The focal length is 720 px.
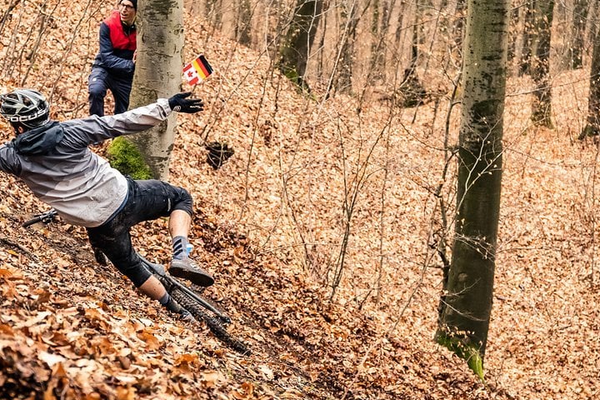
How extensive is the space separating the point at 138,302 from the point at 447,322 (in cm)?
458

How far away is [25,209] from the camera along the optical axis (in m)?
7.21

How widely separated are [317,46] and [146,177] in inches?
466

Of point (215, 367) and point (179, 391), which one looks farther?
point (215, 367)

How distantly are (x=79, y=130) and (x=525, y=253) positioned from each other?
1041 cm

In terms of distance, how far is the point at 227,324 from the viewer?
703cm

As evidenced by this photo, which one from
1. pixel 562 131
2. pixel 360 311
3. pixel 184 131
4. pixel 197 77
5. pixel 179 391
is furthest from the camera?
pixel 562 131

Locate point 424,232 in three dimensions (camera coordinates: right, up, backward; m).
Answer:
(2.36, -0.61, -13.77)

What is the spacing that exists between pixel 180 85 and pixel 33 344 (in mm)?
4132

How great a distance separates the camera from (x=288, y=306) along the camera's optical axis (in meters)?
8.41

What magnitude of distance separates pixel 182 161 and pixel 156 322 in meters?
6.49

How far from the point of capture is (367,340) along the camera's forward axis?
868 cm

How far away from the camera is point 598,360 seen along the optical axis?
35.7 ft

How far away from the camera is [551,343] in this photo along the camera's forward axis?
11.2 metres

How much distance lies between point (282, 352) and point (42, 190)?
2887 mm

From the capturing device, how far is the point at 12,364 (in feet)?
11.8

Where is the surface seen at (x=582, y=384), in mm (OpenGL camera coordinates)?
(3959, -2588, -10249)

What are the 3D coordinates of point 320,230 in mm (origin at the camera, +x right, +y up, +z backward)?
(348, -526, -12455)

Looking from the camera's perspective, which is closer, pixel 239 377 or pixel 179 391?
pixel 179 391

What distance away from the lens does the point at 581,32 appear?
88.4ft

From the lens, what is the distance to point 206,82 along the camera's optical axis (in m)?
15.6

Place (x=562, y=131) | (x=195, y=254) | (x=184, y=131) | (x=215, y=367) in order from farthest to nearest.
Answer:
(x=562, y=131) → (x=184, y=131) → (x=195, y=254) → (x=215, y=367)

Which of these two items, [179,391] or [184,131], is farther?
[184,131]
